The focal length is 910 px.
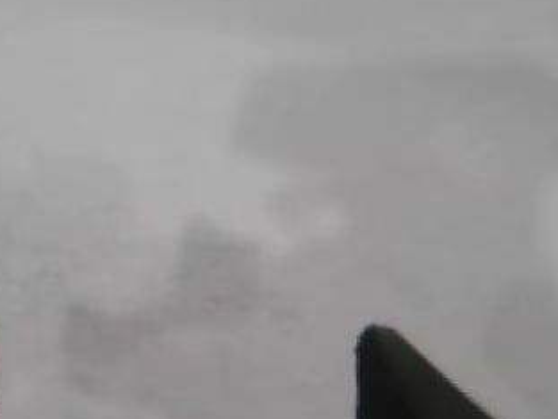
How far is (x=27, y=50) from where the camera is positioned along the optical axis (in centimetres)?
24.9

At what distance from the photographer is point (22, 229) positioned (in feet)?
0.81

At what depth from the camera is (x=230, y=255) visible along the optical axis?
0.24 meters

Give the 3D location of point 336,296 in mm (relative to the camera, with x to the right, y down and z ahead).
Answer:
(14, 22, 235)

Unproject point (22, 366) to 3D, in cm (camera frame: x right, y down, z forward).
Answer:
(-7.0, 4.3, 24.6)

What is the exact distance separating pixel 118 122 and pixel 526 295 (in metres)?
0.11

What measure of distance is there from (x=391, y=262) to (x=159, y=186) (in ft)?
0.21

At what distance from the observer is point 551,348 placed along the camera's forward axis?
22.8cm

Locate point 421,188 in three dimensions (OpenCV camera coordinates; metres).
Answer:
(0.035, -0.005, 0.233)

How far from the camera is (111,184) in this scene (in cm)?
24.4

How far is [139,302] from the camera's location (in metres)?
0.24

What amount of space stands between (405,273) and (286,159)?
41 millimetres

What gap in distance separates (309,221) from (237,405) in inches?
1.99

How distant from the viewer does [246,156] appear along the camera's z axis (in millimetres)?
239

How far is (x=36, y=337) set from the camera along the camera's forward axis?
0.25 meters

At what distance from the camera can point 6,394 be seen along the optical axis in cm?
24.7

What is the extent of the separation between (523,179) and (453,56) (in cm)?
3.5

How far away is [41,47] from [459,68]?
11.2 centimetres
